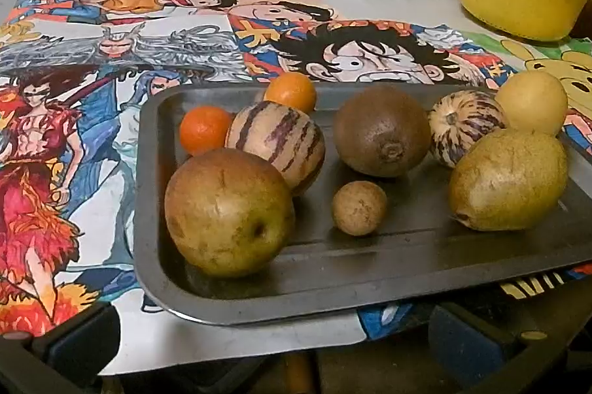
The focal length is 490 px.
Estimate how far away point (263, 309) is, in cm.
18.1
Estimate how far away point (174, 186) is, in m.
0.19
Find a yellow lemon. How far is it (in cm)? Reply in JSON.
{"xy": [532, 102], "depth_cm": 30.1}
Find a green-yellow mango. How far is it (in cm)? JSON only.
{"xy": [509, 180], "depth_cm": 22.0}
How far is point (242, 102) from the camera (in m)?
0.34
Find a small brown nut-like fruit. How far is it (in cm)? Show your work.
Position in the image: (358, 208)
Opposite edges: (331, 209), (386, 209)
Apparent span = 386 - 331 = 55 px
Physical span ~ 2.7 cm
Distance = focal length * physical span / apparent span = 490 * 2.7 / 55 = 24.1 cm
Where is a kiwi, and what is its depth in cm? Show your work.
Position in the image: (381, 131)
Opposite edges: (333, 132), (430, 132)
Apparent span = 430 - 333 = 97 px
Physical span ~ 5.5 cm
Distance = focal length * physical span / apparent span = 490 * 5.5 / 97 = 27.8 cm
